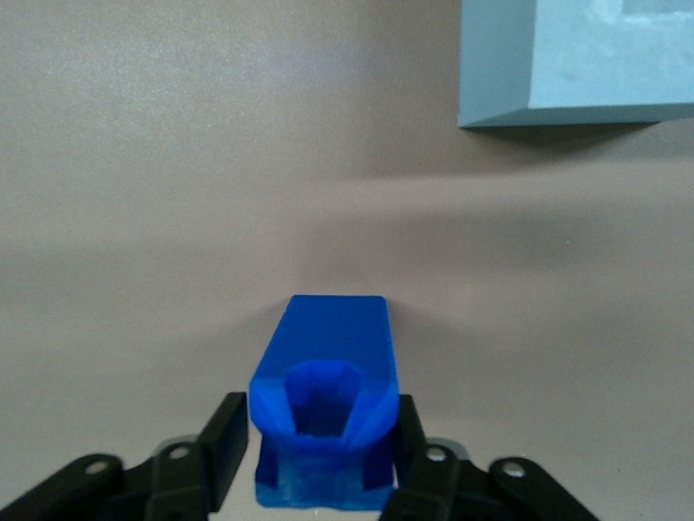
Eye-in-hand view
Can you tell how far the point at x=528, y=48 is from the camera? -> Measured from the camera, the point at x=528, y=48 is 104 mm away.
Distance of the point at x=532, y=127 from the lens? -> From where the picture was taken, the point at x=532, y=127 is about 178 mm away.
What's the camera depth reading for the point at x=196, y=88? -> Measured from the camera, the point at x=196, y=88 is 176 mm away.
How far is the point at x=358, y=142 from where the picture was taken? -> The distance from the camera to the point at x=358, y=142 comes out to 181 mm.
